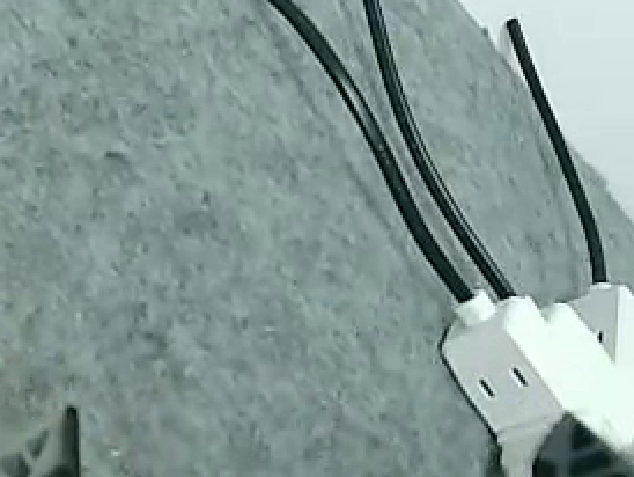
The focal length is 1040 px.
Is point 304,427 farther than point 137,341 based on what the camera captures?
Yes

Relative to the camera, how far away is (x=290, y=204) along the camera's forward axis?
301 millimetres

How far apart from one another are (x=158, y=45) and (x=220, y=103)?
0.025 meters

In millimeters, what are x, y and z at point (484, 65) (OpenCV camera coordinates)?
(69, -72, 452)

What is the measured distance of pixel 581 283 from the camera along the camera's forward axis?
0.440 meters

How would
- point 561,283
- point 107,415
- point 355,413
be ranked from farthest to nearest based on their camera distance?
1. point 561,283
2. point 355,413
3. point 107,415

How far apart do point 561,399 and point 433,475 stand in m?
0.046

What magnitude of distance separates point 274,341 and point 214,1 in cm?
10.8

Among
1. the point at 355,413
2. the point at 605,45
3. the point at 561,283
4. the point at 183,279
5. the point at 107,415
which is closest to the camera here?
the point at 107,415

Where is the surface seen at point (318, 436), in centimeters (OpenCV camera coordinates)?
(0.0, 5.1, 27.1)

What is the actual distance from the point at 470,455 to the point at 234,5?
0.155 metres

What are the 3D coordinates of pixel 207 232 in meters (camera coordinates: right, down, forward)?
(-0.028, -0.002, 0.268)

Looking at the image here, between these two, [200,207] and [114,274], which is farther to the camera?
[200,207]

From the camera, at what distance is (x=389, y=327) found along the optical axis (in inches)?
12.45

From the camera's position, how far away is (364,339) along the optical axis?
0.999ft

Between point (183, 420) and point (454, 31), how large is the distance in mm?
259

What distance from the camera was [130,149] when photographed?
0.257 m

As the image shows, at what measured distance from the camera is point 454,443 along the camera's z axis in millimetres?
319

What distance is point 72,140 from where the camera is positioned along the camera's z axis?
24.3 centimetres

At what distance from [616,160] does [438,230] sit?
0.165 metres

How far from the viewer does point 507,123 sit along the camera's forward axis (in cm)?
44.7

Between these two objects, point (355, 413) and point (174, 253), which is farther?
point (355, 413)

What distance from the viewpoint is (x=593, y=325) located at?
384 millimetres
